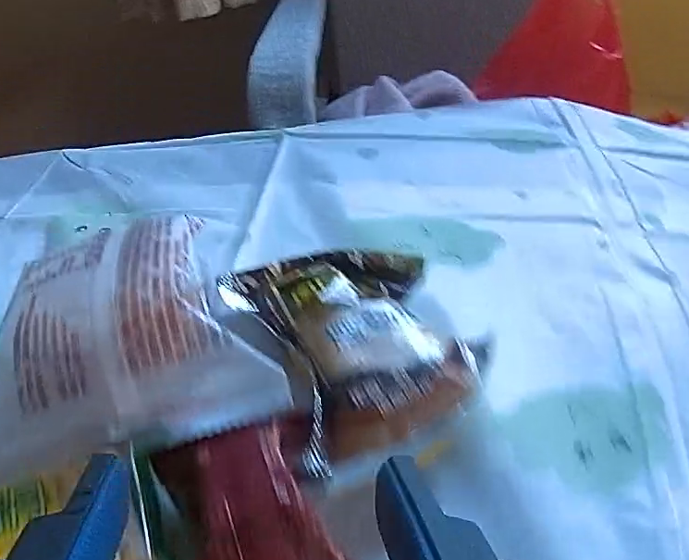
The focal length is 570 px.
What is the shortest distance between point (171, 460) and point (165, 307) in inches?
1.76

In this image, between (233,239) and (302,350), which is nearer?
(302,350)

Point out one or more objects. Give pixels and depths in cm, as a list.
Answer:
- dark red packet (255, 523): 13.0 cm

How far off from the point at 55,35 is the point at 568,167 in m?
1.294

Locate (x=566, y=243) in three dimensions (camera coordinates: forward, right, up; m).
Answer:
(0.255, 0.106, 0.018)

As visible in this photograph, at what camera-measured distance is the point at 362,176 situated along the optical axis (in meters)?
0.310

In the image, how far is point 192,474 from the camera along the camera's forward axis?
14.4 centimetres

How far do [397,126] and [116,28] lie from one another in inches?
42.80

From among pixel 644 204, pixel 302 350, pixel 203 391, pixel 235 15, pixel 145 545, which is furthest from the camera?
pixel 235 15

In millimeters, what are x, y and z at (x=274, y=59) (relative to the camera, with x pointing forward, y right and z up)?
(548, -65, 226)

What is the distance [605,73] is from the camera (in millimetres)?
507

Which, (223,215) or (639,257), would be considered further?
(223,215)

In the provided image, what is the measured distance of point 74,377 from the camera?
147 mm

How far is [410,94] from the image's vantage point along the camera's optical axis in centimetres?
57.5

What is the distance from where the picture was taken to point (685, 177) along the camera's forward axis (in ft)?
1.002

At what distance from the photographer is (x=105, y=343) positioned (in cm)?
15.1

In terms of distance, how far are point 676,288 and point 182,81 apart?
4.032 feet

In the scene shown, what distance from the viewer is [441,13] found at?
2.804ft
